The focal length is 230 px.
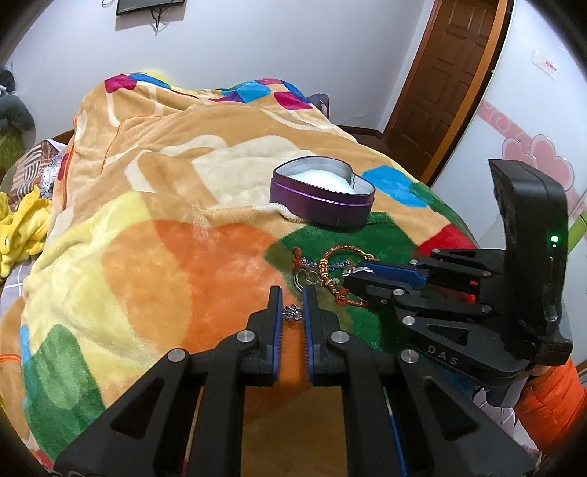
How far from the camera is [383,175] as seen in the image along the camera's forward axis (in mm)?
309

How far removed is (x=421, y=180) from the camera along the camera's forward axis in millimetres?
1116

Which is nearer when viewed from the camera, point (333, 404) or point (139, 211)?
point (333, 404)

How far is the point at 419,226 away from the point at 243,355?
22.9 centimetres

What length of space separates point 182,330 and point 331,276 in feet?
0.376

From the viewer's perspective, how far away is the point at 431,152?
1.549 m

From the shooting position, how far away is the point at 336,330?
0.087 m

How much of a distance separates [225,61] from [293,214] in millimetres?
1374

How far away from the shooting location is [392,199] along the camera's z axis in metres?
0.267

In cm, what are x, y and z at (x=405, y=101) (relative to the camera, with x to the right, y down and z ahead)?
(101.6, -123.3, 160.0)

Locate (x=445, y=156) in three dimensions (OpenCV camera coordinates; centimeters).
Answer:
(80.7, -42.5, 95.3)

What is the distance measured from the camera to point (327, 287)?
0.531ft

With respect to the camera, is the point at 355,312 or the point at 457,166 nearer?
the point at 355,312

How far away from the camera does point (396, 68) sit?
4.791 feet

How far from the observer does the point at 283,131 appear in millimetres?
324

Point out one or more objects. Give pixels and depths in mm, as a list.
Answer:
- earring (291, 313): 128 mm

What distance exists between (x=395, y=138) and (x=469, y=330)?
7.240 feet

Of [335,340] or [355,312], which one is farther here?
[355,312]
